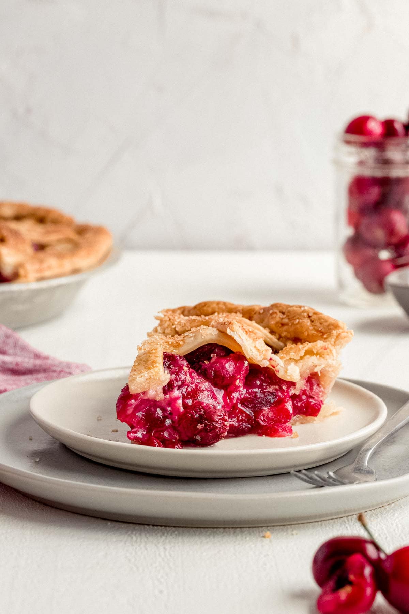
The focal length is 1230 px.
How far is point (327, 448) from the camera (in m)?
0.546
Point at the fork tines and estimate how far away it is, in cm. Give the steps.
Location: (319, 478)
Edges: (291, 474), (352, 483)
Span in pixels = sqrt((352 - 291)^2 + (483 - 474)^2) = 62 px
Actual span ≈ 2.6 cm
Depth = focal length * actual span / span in pixels = 1230 * 2.6 / 62 = 51.6 cm
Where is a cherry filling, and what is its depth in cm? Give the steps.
Location: (216, 400)
Edges: (116, 409), (322, 391)
Span in pixels = sqrt((322 - 116)^2 + (409 - 391)^2) = 207 px
Actual span ≈ 10.0 cm
Depth = focal length * actual span / span in pixels = 1230 * 10.0 / 207 = 59.4 cm
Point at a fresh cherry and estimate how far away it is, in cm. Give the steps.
Location: (339, 555)
Edges: (312, 568), (373, 542)
Span in pixels = sqrt((373 - 312)^2 + (568 - 542)^2) = 66 px
Actual span ≈ 2.6 cm
Depth = focal length * actual span / span in pixels = 1230 * 2.6 / 66 = 48.5 cm
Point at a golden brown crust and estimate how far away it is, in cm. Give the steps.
Location: (246, 336)
Edges: (140, 347), (351, 337)
Span in pixels = sqrt((351 - 140)^2 + (347 - 337)^2) = 211 px
Actual span ≈ 10.7 cm
Depth = focal length * actual span / span in pixels = 1230 * 10.7 / 211 = 62.4 cm
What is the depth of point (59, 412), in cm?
60.5
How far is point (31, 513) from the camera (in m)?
0.545
